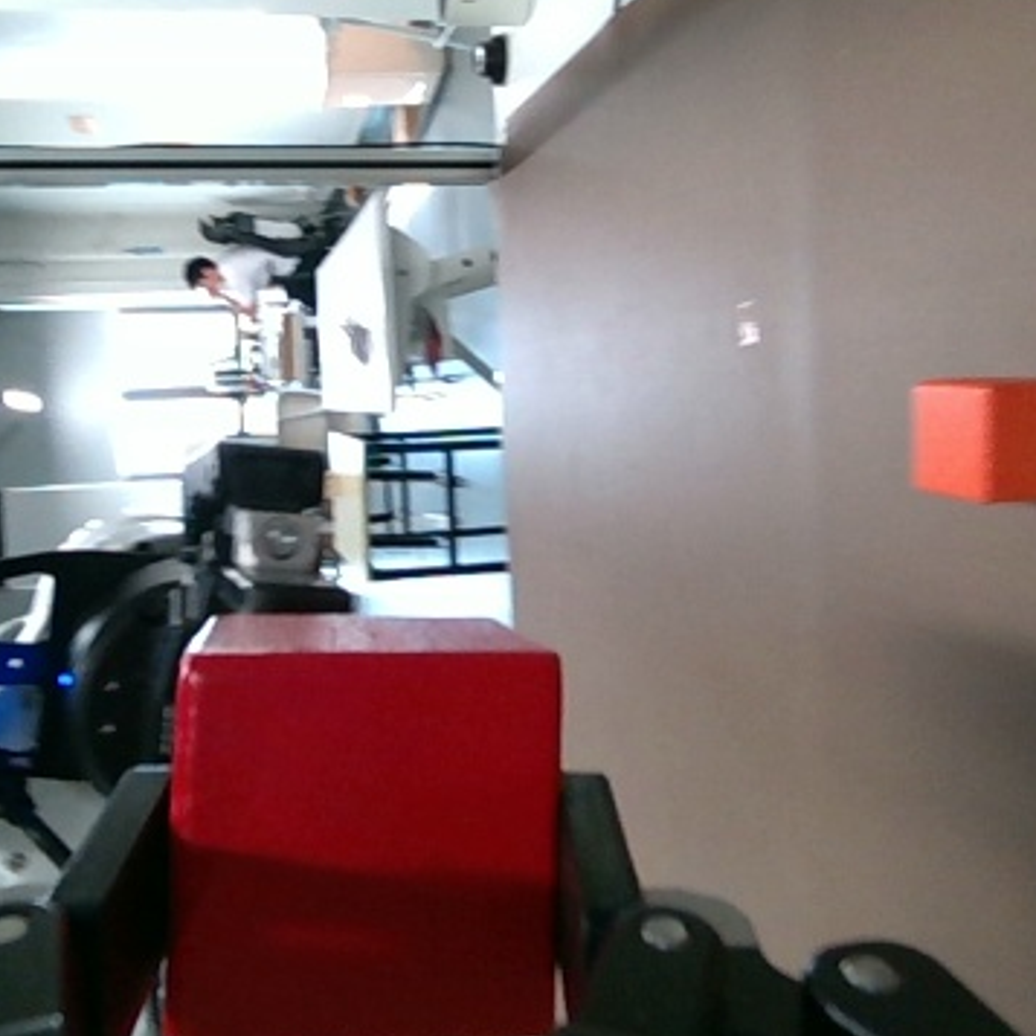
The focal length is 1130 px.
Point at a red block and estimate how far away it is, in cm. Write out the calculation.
Pixel: (367, 770)
Edge pixels: (173, 831), (556, 841)
Apparent size = √((556 - 173)² + (841 - 831)²) = 383 px
Actual size ≈ 4.7 cm
Distance from the camera = focal length · actual size / apparent size = 1130 · 4.7 / 383 = 13.9 cm
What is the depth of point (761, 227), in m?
0.74
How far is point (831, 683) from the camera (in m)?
0.67
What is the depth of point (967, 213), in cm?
53.6
